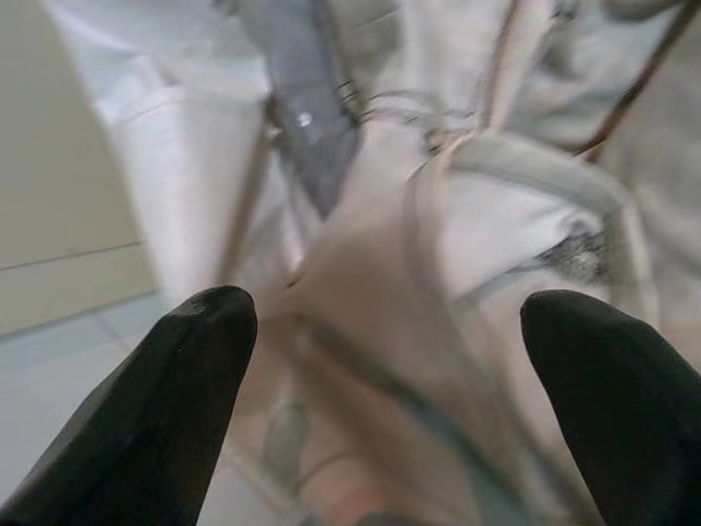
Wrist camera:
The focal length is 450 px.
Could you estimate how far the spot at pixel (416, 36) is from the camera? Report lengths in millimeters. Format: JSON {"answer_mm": 141}
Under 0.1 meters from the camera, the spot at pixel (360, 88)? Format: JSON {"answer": false}
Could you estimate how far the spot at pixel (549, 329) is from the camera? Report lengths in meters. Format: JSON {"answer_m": 0.093}
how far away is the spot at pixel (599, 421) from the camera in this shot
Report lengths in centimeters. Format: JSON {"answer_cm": 7.4}
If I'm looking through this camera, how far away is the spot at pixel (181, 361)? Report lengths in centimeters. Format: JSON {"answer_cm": 6.8}
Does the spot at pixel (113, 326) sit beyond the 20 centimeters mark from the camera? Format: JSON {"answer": true}
